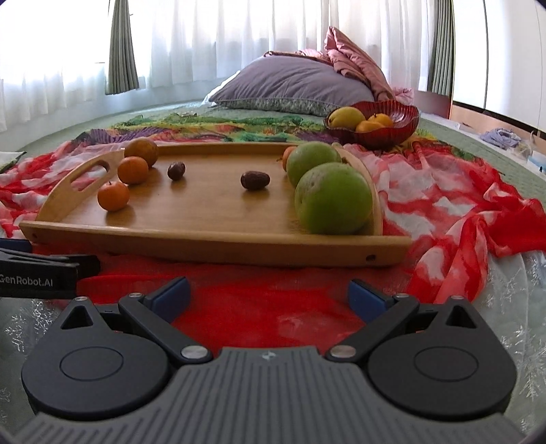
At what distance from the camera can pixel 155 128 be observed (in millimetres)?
579

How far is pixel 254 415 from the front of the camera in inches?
1.46

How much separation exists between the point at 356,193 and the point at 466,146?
0.67 metres

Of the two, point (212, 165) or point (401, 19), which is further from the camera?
point (401, 19)

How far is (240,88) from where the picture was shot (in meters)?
0.94

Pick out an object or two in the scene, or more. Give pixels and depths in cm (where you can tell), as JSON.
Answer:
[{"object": "red ribbed glass bowl", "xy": [403, 120]}, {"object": "rectangular bamboo serving tray", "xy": [212, 212], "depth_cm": 23.3}]

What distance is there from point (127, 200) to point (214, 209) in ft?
0.31

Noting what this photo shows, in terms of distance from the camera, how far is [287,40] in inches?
51.81

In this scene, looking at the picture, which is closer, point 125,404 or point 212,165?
point 125,404

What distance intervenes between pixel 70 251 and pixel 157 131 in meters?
0.48

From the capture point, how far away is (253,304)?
5.81 inches

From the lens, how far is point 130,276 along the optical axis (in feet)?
0.51

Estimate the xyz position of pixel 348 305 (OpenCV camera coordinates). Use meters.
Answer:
(0.048, 0.054, 0.145)

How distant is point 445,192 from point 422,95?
156.7 cm

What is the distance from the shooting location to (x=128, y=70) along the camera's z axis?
4.346 feet

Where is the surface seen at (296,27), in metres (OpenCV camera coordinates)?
(0.164, -1.182, 1.261)

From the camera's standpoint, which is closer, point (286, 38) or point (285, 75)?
point (285, 75)

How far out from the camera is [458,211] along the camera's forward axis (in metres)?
0.24
